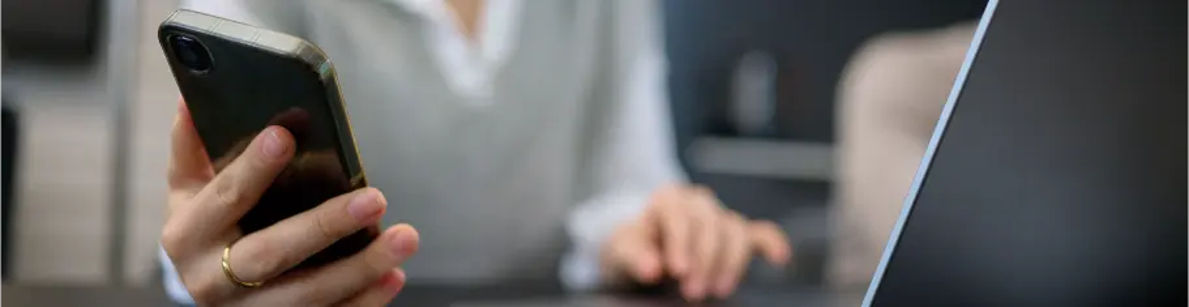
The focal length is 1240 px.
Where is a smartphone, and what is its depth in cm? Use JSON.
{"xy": [265, 98], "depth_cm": 50.9}
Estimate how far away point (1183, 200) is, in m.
0.482
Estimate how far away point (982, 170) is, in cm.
46.2
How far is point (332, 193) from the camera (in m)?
0.537
